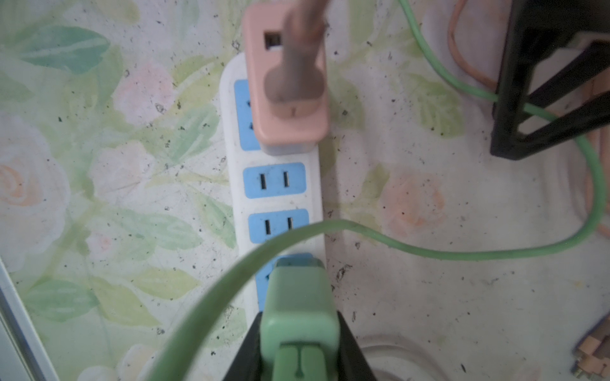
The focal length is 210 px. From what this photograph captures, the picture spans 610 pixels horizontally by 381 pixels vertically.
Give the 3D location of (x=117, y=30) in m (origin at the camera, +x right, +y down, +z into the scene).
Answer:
(-0.111, -0.098, 0.131)

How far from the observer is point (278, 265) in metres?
0.10

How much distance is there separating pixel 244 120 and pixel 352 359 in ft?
0.34

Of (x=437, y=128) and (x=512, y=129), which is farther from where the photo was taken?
(x=437, y=128)

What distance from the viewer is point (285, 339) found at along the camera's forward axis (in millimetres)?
66

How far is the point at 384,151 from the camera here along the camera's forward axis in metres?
0.15

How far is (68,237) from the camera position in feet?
0.47

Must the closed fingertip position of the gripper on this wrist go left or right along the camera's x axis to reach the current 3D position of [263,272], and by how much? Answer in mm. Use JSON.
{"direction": "left", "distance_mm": 18}

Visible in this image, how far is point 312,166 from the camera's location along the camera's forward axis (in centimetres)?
11.7

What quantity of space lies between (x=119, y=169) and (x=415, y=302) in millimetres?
226

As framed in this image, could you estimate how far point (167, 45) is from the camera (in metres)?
0.13

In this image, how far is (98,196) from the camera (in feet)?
0.47

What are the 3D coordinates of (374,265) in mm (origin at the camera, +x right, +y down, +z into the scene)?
(55, 44, 156)

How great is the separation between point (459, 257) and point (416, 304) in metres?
0.04

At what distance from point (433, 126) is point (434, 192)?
4.3 cm

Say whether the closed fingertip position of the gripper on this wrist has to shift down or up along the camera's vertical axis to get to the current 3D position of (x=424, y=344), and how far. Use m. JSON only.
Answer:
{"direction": "down", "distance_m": 0.053}

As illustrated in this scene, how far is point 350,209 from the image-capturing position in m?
0.15

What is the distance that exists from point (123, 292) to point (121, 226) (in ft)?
0.15

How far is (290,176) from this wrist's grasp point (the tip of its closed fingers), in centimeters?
6.7

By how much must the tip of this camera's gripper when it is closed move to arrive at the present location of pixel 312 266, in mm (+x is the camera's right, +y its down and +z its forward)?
(7, -23, 4)

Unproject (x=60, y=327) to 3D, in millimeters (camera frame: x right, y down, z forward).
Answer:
(-170, 83, 151)

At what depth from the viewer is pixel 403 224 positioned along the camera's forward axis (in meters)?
0.15

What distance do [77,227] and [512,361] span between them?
340 mm

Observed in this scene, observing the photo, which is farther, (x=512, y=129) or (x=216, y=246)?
(x=216, y=246)

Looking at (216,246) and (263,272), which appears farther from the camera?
(216,246)
